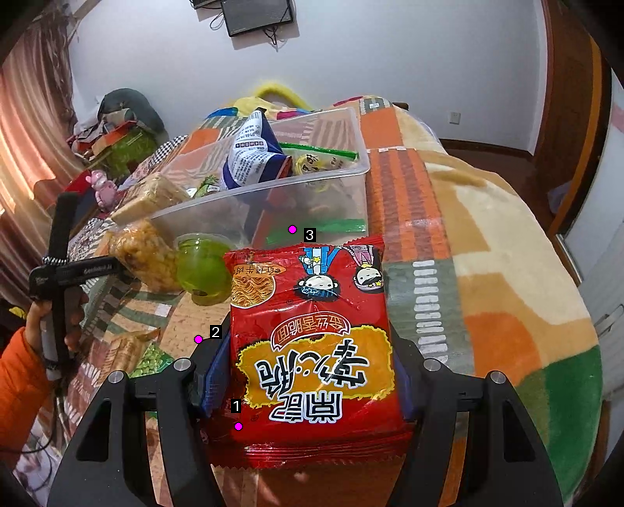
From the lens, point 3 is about 0.176 meters away.
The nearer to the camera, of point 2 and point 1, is point 1.
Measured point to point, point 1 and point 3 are 0.135 meters apart.
